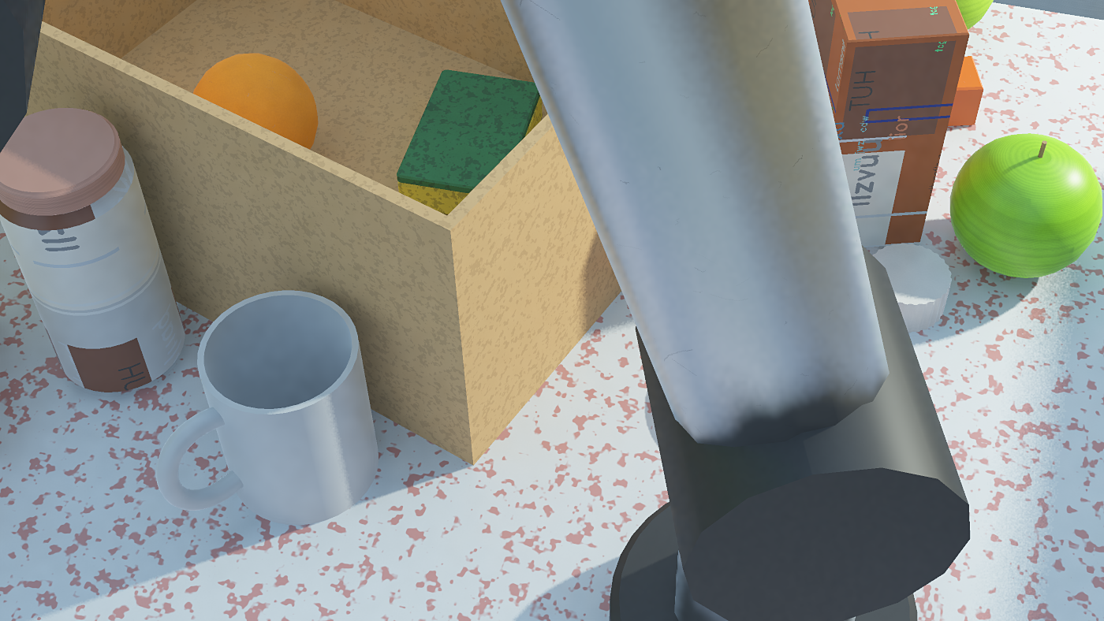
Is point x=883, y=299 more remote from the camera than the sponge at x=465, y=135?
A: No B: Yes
A: No
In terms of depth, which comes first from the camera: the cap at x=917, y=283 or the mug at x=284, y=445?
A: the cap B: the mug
B: the mug
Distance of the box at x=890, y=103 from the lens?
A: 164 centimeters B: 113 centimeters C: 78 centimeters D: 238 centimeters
C: 78 centimeters
